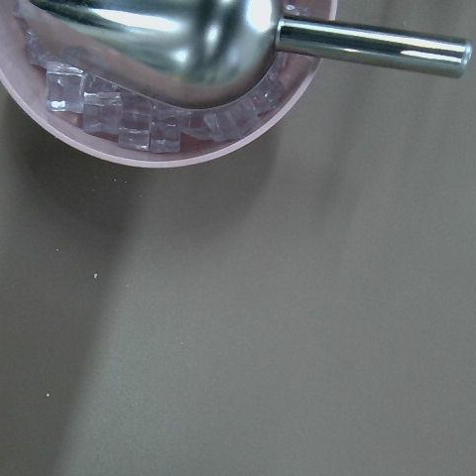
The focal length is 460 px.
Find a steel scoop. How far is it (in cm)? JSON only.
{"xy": [187, 54], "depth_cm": 24.0}
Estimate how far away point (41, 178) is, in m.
0.344
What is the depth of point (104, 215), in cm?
34.5
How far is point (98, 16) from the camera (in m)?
0.240
